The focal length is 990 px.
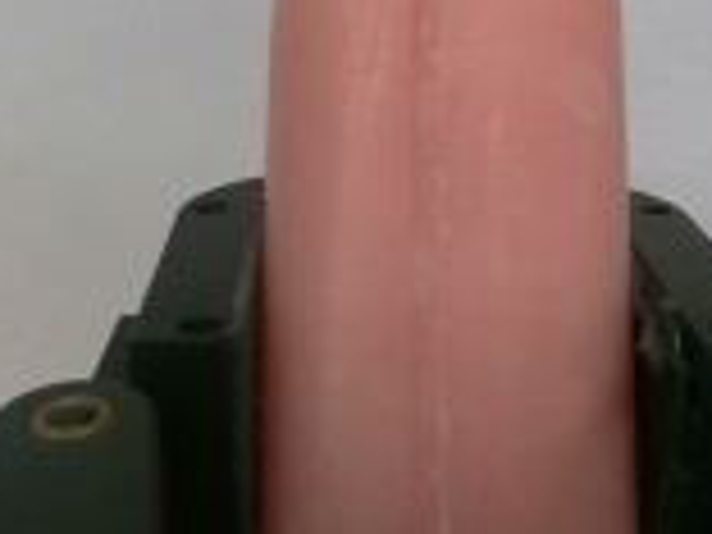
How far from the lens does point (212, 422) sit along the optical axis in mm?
79

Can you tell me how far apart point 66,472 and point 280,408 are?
0.063ft

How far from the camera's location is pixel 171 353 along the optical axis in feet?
0.254

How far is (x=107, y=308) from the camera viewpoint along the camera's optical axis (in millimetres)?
184

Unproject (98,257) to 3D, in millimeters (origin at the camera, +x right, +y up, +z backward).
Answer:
(-48, 2, -186)

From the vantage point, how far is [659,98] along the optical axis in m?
0.199

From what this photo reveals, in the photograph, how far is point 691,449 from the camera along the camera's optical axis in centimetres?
7.7

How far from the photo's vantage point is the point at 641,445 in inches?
3.25

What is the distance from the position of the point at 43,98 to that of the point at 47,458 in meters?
0.140

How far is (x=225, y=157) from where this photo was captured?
193 mm

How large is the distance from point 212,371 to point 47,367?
11.2cm

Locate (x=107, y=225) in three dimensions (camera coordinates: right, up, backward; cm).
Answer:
(-4.7, 0.8, -18.8)

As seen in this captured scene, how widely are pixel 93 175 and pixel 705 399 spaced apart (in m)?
0.142

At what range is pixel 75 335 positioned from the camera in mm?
182
